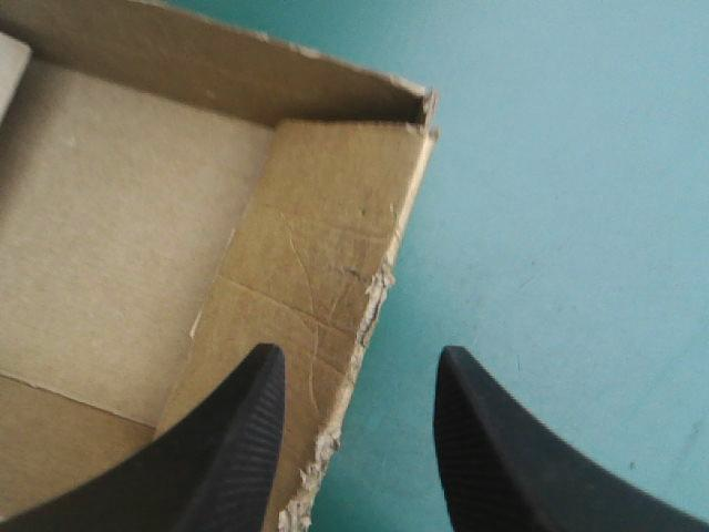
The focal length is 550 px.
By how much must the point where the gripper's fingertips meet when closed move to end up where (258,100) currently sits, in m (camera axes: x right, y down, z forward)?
(-0.046, -0.098, 0.135)

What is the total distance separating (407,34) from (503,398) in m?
0.273

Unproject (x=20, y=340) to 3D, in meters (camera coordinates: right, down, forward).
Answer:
(-0.169, 0.051, 0.281)

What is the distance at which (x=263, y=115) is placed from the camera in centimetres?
27.8

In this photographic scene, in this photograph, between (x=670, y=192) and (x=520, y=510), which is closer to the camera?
(x=520, y=510)

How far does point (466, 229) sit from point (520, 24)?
12.5 centimetres

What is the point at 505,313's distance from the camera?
0.303 m

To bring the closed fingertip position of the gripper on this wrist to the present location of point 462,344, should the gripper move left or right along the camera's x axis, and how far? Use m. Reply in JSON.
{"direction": "right", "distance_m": 0.059}

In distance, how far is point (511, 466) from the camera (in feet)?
0.246

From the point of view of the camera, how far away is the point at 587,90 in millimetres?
316

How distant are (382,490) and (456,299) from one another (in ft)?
0.358

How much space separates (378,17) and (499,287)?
0.173 m

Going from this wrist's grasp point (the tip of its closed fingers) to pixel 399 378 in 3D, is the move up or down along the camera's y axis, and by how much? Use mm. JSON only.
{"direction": "down", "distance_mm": 44}

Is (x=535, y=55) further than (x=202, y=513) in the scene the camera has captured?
Yes

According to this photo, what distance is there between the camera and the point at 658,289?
0.301 m

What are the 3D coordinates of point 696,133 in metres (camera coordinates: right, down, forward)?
(0.193, -0.060, 0.310)

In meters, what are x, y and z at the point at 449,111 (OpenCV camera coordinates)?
(0.055, -0.075, 0.317)

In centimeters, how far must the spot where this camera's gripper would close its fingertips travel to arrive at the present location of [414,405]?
18.8

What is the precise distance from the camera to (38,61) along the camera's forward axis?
29.2cm

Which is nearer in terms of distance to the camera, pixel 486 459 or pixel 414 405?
pixel 486 459

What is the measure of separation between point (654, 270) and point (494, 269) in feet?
0.282

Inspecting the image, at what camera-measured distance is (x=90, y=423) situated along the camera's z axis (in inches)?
10.43

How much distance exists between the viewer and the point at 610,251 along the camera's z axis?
0.305 m

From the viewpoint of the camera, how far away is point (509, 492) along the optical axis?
0.071m

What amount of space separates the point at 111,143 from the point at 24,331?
10.6 cm
